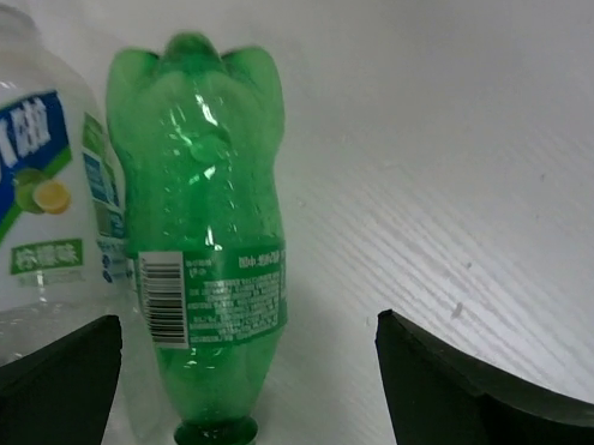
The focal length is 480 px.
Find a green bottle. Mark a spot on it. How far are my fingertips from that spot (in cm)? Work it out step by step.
Where the fingertips would meet: at (248, 323), depth ≈ 14.9 cm
Green bottle: at (195, 114), depth ≈ 14.8 cm
Ahead = object depth - fingertip depth = 14.8 - 14.9 = -0.1 cm
Right of the fingertips ≈ -1.7 cm
Down from the fingertips ≈ -6.6 cm
Total distance = √(ahead² + right² + down²) = √((-0.1)² + (-1.7)² + (-6.6)²) = 6.8 cm
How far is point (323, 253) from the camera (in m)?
0.200
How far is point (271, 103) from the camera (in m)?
0.156
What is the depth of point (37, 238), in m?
0.145
